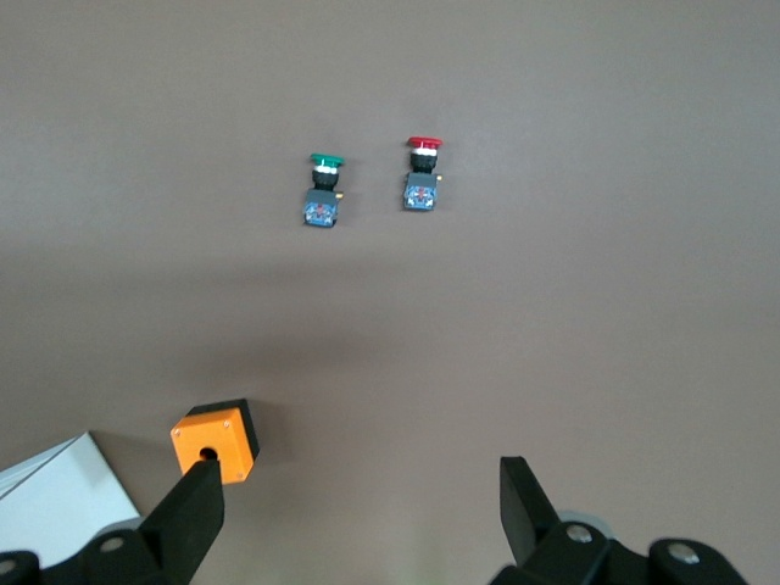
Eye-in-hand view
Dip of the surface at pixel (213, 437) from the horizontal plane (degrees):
1
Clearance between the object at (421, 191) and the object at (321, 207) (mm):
68
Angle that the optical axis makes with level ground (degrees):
79
